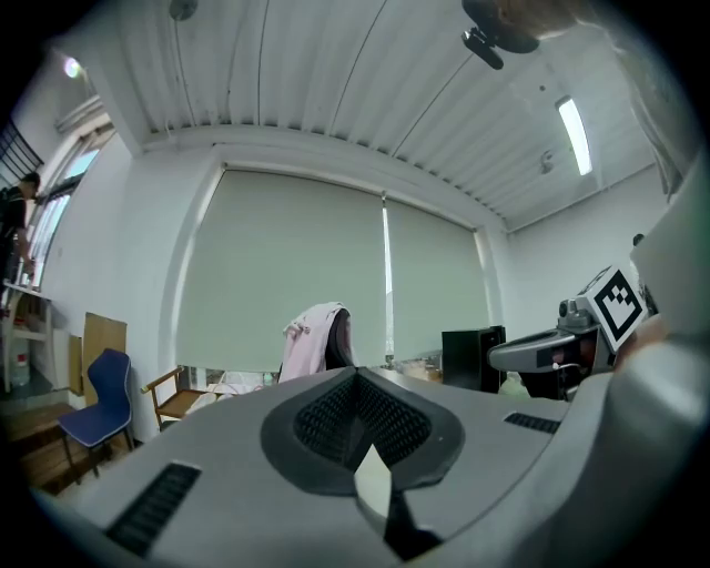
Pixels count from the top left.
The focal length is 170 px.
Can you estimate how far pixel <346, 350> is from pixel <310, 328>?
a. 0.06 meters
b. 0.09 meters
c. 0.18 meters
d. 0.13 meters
d
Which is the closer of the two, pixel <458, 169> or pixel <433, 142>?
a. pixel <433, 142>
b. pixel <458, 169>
a
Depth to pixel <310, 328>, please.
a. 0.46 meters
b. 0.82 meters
a
